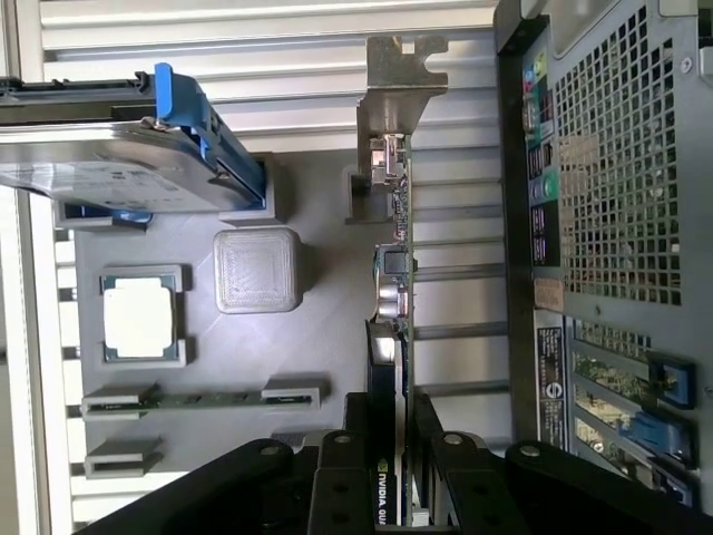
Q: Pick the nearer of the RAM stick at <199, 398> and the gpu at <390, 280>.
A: gpu
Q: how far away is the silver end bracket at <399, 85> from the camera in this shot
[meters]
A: 0.132
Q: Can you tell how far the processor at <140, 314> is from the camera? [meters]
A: 0.273
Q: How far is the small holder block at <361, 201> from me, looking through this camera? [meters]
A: 0.283
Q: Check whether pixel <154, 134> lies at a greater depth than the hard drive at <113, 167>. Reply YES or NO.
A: NO
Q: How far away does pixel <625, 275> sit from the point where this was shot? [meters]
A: 0.181
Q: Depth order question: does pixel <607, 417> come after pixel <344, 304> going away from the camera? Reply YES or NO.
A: NO
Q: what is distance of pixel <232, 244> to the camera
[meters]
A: 0.150
